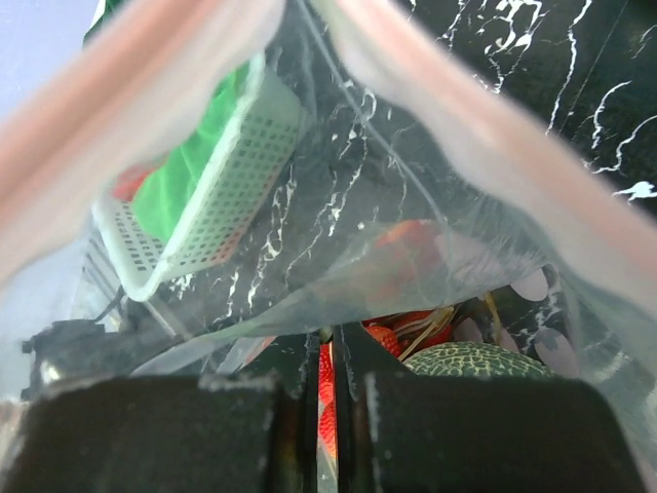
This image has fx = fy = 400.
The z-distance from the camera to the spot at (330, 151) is thirty-seven centimetres.
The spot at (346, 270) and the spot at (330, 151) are eleven centimetres apart.
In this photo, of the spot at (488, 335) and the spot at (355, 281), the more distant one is the spot at (355, 281).
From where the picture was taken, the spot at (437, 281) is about twenty-nine centimetres away.
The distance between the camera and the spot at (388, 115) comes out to thirty-three centimetres.
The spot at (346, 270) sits thirty-four centimetres from the camera.
